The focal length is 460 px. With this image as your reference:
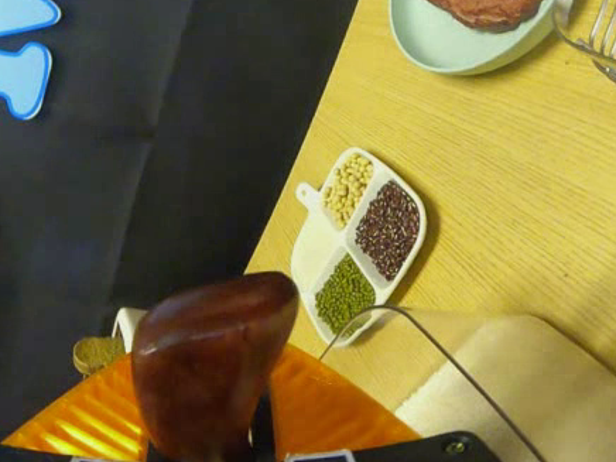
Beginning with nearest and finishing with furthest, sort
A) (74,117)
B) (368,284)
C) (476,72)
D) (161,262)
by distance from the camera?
(476,72)
(368,284)
(74,117)
(161,262)

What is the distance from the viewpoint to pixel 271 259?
22.58 inches

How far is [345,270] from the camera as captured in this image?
1.310 ft

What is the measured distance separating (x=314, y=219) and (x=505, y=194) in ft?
0.741

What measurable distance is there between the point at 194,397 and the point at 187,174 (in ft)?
1.793

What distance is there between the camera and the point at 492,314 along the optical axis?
26.6cm

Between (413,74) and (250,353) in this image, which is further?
(413,74)

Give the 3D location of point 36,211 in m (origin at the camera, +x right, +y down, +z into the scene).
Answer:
(-0.370, -0.019, 0.546)

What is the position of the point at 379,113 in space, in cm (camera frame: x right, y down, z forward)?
(7.2, -12.4, 42.3)

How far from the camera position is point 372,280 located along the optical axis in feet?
1.161

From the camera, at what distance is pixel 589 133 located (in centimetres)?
22.3

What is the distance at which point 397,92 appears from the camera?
1.309 feet

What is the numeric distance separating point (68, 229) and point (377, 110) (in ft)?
1.477

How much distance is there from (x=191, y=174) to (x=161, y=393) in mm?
547

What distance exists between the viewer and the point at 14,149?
49.6 centimetres

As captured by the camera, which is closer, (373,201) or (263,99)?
(373,201)

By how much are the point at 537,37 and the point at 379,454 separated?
0.911ft

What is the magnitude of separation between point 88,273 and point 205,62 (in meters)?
0.386

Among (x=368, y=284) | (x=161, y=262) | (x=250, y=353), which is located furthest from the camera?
(x=161, y=262)

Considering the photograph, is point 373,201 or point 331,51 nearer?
point 373,201

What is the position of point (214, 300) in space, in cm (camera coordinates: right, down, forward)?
(-1.6, 1.4, 8.0)

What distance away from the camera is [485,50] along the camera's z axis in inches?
11.38

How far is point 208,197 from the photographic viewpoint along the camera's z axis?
622 mm
